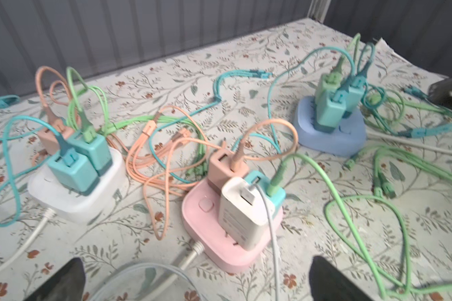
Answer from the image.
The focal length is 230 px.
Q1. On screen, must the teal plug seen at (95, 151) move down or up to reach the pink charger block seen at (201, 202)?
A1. down

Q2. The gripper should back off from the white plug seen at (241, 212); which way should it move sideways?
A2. left

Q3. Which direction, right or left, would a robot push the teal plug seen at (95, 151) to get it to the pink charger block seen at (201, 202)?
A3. right

